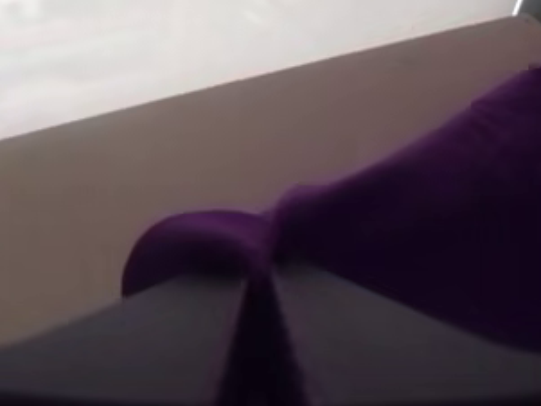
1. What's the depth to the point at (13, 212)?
About 51.3 cm.
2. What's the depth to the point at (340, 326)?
About 6.7 cm.
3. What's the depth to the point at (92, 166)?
About 56.7 cm.
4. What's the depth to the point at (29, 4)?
About 71.3 cm.
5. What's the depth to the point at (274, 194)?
About 57.9 cm.
